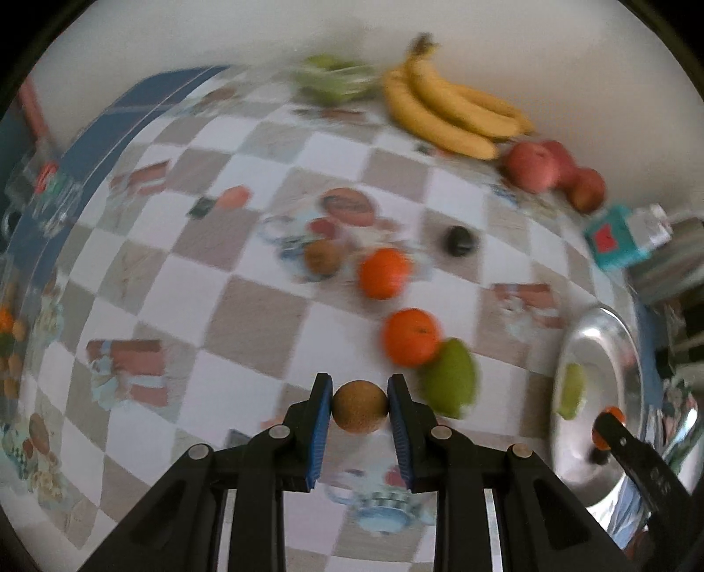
camera to point <154, 167> distance pls
Answer in metres. Format: JSON
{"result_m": 0.229}
Ranking the kiwi at <360, 407> and the counter at <247, 308> by distance from the camera, which comes out farther? Format: JSON
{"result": "counter"}
How far is point <275, 263> from me, looking through this camera? Answer in metres. Format: JSON
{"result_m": 0.215}
Guess how far point <447, 256> is from the lens. Answer in metres. Format: JSON
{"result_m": 0.239}
Given point <326, 125> and point <278, 203>, return the one closer to the camera. Format: JSON
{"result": "point <278, 203>"}
How far away from the viewer does point <185, 166> sit? Answer in metres. Format: JSON
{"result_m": 0.232}
What's the z-distance of point <178, 221> from the camera? Answer in metres. Format: JSON
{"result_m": 0.214}
